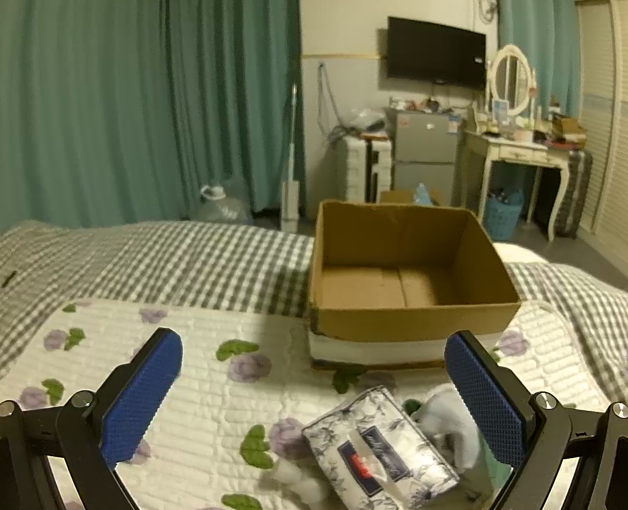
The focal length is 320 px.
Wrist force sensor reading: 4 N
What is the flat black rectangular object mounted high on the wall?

A television

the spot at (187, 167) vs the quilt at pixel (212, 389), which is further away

the spot at (187, 167)

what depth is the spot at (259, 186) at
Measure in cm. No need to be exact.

219 cm

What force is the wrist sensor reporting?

The wrist sensor is reporting a force of 4 N.

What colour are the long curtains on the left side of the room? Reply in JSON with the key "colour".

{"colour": "teal"}

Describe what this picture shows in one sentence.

A gripper with two textured fingers is held over a bed with a floral quilted cover, where an open cardboard box and a patterned package lie, with a dressing table and other furniture in the background.

